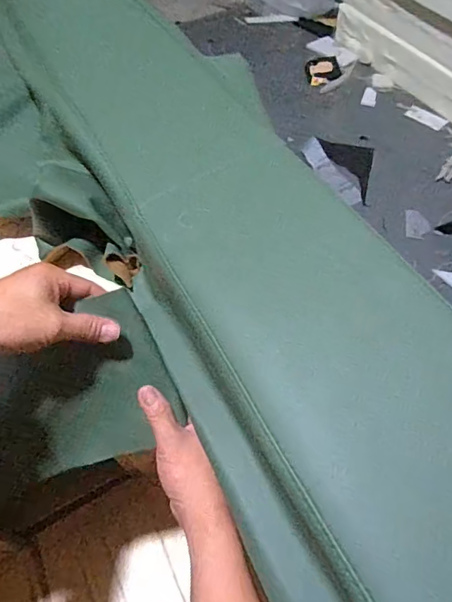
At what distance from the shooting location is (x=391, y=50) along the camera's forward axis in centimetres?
127.2

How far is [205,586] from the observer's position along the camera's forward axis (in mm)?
384

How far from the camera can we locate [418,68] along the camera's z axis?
1.22m

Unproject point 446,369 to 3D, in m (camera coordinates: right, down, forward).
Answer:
(0.162, 0.050, 0.340)

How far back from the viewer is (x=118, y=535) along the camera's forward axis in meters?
0.78

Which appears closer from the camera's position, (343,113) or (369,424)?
(369,424)

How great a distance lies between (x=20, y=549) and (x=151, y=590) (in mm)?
217

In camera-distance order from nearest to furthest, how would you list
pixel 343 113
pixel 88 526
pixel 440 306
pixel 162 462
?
pixel 440 306, pixel 162 462, pixel 88 526, pixel 343 113

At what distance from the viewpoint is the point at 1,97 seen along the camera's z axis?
686mm

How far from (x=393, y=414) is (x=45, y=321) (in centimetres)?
28.0

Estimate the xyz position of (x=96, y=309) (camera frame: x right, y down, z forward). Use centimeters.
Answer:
(-12.2, 0.7, 44.9)

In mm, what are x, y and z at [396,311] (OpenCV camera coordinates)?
(134, 8, 361)

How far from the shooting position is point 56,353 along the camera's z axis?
46.5cm

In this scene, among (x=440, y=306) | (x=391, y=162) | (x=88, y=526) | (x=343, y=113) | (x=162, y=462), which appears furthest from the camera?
(x=343, y=113)

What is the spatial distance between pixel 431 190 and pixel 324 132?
33.6 cm

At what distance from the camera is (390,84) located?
1.28m

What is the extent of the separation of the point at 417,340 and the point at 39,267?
321mm

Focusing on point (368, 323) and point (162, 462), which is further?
point (162, 462)

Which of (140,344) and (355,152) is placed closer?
(140,344)

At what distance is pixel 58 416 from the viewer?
1.567 feet

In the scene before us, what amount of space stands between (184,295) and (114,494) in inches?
20.80

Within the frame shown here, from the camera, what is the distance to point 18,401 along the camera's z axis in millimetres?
459

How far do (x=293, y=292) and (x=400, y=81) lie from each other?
115.6 centimetres
